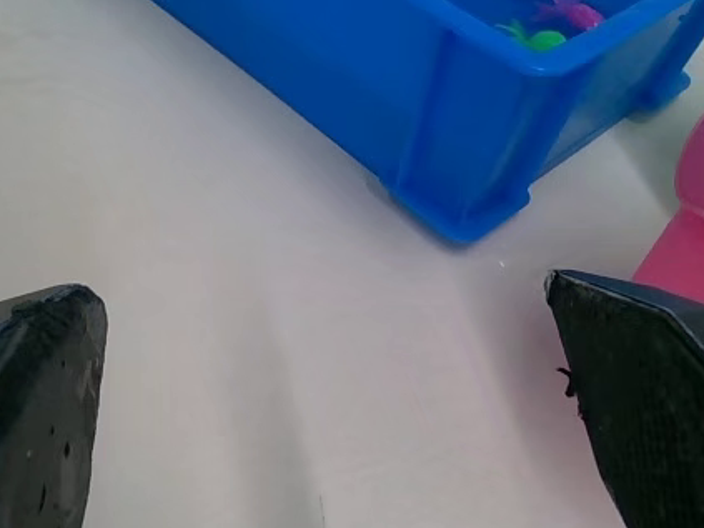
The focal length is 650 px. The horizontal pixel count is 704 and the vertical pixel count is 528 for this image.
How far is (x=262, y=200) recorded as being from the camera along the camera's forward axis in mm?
271

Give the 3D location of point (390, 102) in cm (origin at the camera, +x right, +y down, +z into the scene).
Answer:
(1.4, -6.1, 25.2)

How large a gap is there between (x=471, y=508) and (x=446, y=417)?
31 mm

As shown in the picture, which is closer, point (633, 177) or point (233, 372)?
point (233, 372)

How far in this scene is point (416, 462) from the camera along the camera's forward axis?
0.696 feet

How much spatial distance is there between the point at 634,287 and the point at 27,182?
24.7cm

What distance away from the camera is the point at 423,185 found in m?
0.26

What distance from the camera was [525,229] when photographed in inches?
10.95

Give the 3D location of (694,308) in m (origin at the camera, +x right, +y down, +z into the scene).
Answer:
(0.038, 0.005, 0.075)

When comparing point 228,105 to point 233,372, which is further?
point 228,105

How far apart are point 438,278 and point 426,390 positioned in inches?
1.91

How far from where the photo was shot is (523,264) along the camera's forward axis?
267 mm

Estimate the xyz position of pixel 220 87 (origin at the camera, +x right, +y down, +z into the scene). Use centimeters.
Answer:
(-6.3, -8.4, 31.2)

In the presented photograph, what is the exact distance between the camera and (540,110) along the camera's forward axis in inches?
8.90

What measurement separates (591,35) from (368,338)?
12.3cm

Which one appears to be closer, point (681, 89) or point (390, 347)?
point (390, 347)

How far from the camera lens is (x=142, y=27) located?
0.34 m

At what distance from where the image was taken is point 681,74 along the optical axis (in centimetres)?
32.4

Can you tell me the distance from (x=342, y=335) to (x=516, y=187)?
0.09 metres

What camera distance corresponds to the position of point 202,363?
0.729 feet

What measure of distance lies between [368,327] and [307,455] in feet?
0.18
